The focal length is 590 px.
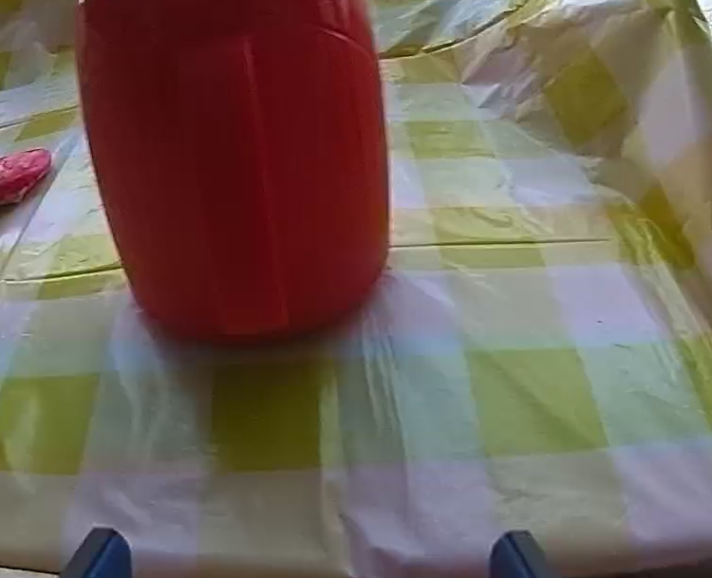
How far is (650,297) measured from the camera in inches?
11.17

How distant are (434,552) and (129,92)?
0.648ft

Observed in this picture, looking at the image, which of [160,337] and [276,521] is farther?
[160,337]

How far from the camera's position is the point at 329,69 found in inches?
7.61

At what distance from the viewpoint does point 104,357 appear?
0.262 m

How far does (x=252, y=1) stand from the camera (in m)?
0.172

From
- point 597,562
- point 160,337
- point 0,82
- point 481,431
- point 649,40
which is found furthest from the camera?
point 0,82

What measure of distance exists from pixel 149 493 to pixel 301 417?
0.070 meters

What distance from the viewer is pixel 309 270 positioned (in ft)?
0.762

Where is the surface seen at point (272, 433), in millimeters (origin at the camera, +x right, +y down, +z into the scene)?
(-34, 59, 231)

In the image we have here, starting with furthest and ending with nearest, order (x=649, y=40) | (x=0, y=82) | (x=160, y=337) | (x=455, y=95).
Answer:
1. (x=0, y=82)
2. (x=455, y=95)
3. (x=649, y=40)
4. (x=160, y=337)

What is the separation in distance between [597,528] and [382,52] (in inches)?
16.48

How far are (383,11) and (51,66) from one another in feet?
1.131

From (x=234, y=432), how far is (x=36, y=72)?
1.670ft

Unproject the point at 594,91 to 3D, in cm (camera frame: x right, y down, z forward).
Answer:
(16.2, -13.9, 36.0)

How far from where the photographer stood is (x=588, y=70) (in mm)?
361

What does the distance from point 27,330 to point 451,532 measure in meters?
0.236

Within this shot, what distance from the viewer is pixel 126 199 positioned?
219 mm

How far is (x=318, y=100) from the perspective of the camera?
19.4 centimetres

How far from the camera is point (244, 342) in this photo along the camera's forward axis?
26.6cm

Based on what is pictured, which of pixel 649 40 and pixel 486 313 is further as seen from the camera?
pixel 649 40

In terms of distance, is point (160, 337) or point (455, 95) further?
point (455, 95)

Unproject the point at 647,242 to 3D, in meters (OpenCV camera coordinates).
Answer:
(0.172, -0.033, 0.315)
